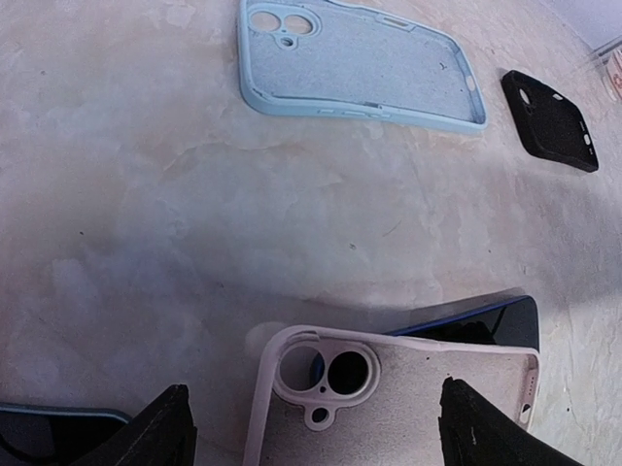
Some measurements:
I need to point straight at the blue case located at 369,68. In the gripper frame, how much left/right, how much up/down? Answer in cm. 3 cm to the right and 9 cm up
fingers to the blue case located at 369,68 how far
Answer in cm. 16 cm
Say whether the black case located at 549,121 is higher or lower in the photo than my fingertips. higher
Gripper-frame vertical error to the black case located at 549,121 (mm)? 70 mm up
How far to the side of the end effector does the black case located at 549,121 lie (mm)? 206 mm to the right
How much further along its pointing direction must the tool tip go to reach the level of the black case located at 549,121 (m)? 0.19 m
